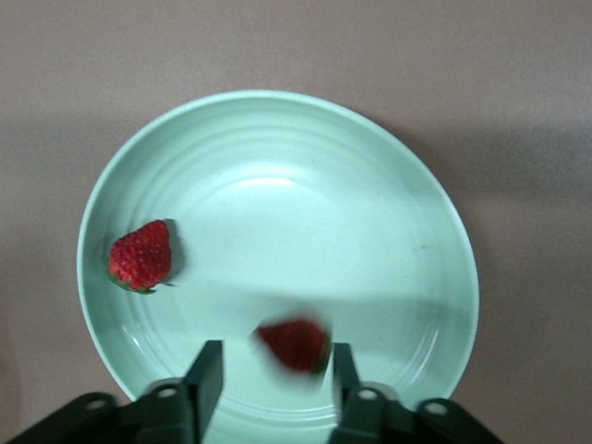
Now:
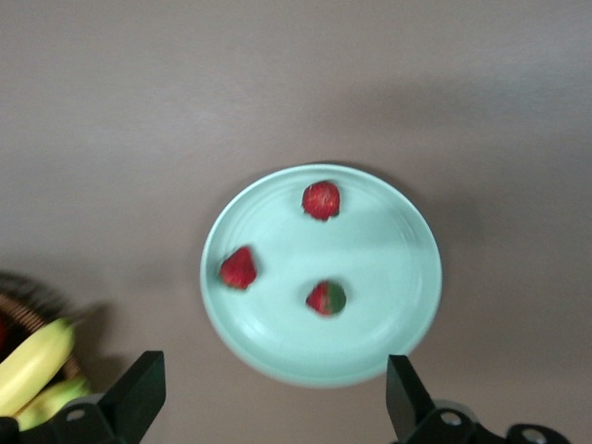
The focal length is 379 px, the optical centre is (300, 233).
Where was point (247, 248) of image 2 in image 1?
[163, 224]
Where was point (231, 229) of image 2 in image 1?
[144, 186]
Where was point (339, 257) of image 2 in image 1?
[317, 270]
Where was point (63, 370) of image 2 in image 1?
out of view
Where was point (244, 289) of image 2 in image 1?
[142, 291]
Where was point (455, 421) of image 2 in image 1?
on the gripper
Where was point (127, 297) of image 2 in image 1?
out of view
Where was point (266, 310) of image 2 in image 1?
[186, 332]
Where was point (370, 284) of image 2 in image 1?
[360, 327]
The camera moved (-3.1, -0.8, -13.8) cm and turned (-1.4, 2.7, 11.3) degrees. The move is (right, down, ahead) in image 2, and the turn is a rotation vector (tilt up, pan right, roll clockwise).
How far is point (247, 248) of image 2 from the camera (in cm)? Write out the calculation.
In image 1: (163, 224)
Lens distortion: small
With the camera's turn undone = (163, 224) rotated by (1.4, -2.7, -11.3) degrees = (143, 244)
Parallax in x = 143 - 247 = -104 px
Pixels from centre = 143 - 300 = -157 px
Depth = (focal length × move right - pixels from centre × move ahead) / parallax = (379 × (-3.1) - (-157) × (-13.8)) / (-104) = (-1174.9 - 2166.6) / (-104) = -3341.5 / (-104) = 32.1 cm
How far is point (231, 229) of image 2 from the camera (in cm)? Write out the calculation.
In image 1: (144, 186)
Lens distortion: small
With the camera's turn undone = (144, 186) rotated by (1.4, -2.7, -11.3) degrees = (115, 210)
Parallax in x = 115 - 231 = -116 px
Pixels from centre = 115 - 300 = -185 px
Depth = (focal length × move right - pixels from centre × move ahead) / parallax = (379 × (-3.1) - (-185) × (-13.8)) / (-116) = (-1174.9 - 2553) / (-116) = -3727.9 / (-116) = 32.1 cm
